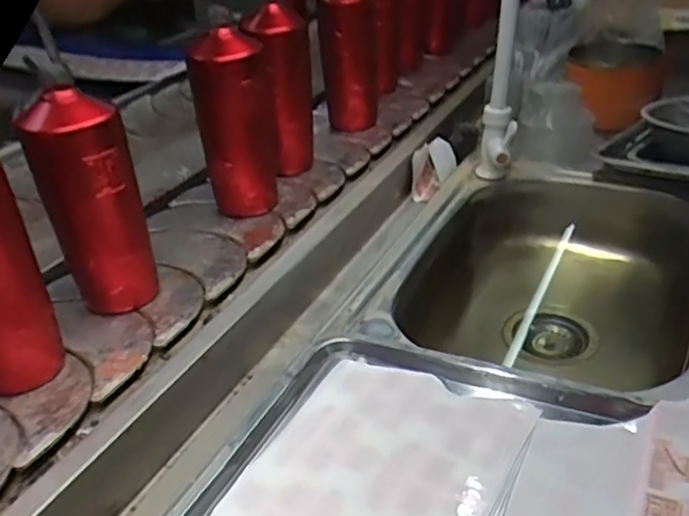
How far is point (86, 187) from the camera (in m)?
0.552
